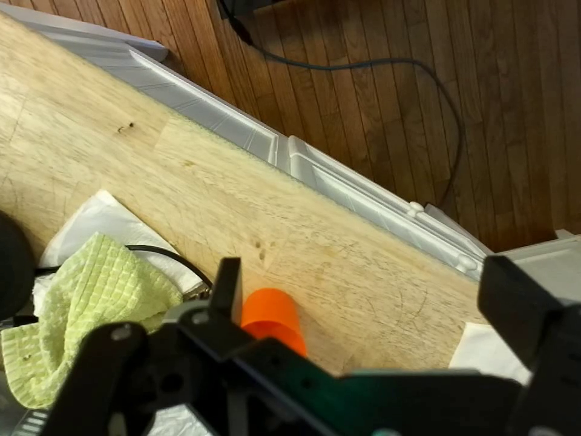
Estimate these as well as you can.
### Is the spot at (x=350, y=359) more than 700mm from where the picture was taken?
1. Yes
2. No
2

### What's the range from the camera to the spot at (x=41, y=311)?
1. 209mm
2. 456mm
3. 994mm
2

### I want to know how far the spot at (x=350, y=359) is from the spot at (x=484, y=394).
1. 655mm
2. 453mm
2

